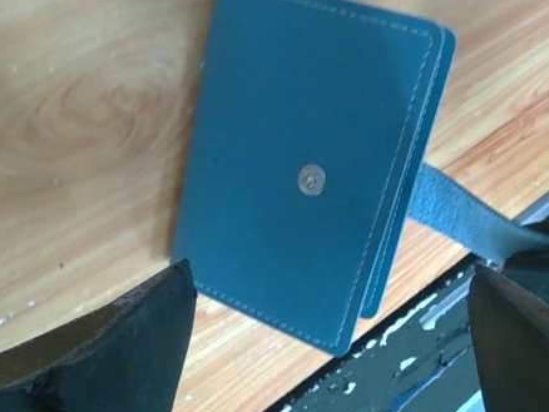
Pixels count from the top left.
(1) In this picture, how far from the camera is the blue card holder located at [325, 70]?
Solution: 0.158 m
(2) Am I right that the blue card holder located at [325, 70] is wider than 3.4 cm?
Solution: yes
